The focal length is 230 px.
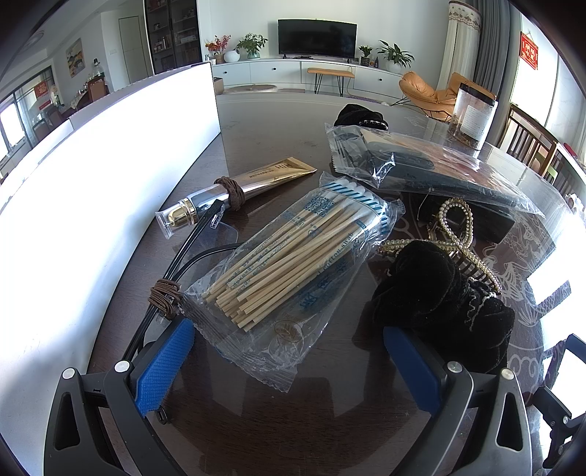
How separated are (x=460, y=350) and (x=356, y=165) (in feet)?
0.397

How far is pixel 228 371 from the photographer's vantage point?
101mm

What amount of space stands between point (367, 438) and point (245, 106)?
17.26 inches

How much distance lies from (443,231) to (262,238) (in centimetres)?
11.8

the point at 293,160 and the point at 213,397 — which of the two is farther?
the point at 293,160

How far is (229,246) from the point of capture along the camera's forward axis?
142 mm

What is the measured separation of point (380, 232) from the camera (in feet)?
0.430

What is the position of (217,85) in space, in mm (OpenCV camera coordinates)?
(-813, -1944, 1981)

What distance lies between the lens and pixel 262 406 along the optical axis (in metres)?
0.091

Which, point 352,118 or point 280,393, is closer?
point 280,393

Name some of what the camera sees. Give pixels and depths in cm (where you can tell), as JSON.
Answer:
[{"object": "black scrunchie", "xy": [440, 293], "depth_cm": 7.9}, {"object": "bagged black box", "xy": [440, 172], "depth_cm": 12.4}, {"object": "gold tube", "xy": [253, 183], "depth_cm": 16.3}, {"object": "white container", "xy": [110, 176], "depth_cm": 10.6}, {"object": "glass table", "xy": [278, 121]}, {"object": "brown hair tie", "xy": [165, 297]}]

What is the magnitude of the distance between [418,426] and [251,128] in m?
0.336

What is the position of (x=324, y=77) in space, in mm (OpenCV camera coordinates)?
(400, -1915, 1878)

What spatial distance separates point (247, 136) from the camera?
247 mm

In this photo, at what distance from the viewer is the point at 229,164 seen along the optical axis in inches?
8.14

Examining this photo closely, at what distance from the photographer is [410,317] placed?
0.284 ft

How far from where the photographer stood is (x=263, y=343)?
3.59 inches

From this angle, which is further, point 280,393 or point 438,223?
point 438,223
